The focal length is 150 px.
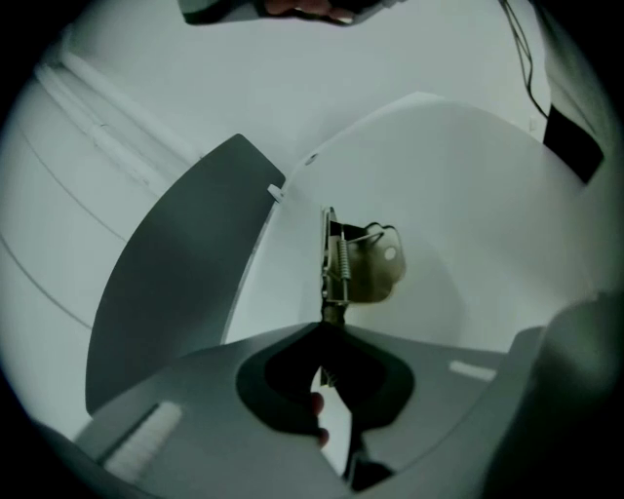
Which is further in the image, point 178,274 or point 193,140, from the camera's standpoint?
point 193,140

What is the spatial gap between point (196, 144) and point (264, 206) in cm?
47.5

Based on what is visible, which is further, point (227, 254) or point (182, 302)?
point (227, 254)

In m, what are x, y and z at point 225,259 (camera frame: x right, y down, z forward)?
(-0.198, 0.025, 0.304)

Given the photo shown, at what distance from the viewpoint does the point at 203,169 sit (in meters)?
0.294

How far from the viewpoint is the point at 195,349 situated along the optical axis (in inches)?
7.96

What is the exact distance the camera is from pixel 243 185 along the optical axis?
38.2 centimetres

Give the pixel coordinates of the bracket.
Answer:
(368, 263)

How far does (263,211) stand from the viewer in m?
0.420

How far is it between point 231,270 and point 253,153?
0.399 meters

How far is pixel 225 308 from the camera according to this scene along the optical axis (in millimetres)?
276

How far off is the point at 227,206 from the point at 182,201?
10.8cm

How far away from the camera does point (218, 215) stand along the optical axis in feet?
1.021

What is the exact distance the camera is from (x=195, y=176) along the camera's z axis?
0.277m

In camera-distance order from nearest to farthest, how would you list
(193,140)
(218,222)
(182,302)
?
(182,302) → (218,222) → (193,140)

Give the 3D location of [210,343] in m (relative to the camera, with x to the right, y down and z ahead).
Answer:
(-0.205, 0.190, 0.227)

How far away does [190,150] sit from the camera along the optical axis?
17.69 inches

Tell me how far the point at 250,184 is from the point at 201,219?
18.8cm
